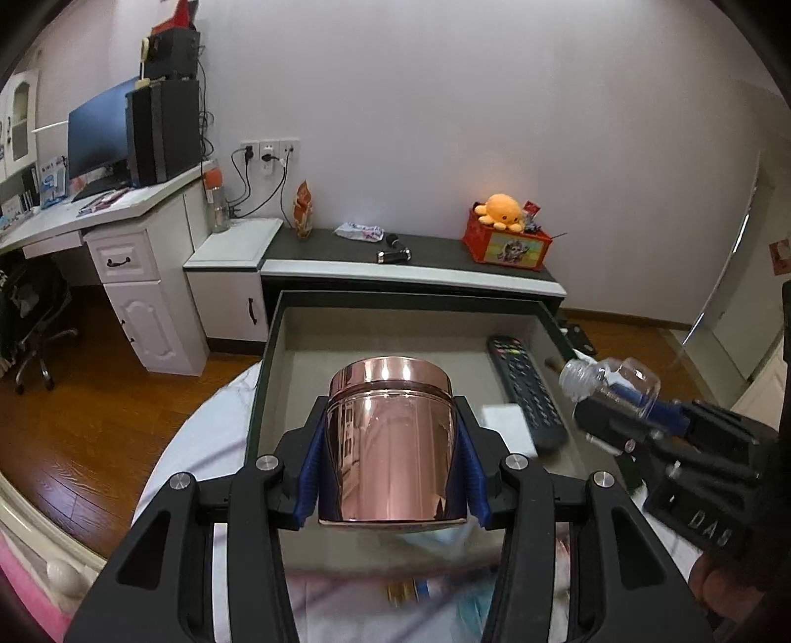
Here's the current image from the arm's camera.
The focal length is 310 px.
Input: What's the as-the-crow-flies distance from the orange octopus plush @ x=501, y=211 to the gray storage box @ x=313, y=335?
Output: ~39.8in
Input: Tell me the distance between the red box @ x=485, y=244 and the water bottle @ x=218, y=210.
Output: ~42.5in
